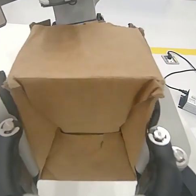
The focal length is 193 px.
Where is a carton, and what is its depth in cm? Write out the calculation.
Pixel: (82, 64)
Edges: (14, 100), (156, 100)
Apparent size = 156 - 14 = 142 px
True size ≈ 6.8 cm
Depth = focal length · true size / apparent size = 193 · 6.8 / 142 = 9.2 cm
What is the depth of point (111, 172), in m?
0.114
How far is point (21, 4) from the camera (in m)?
2.062
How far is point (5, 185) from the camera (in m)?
0.068
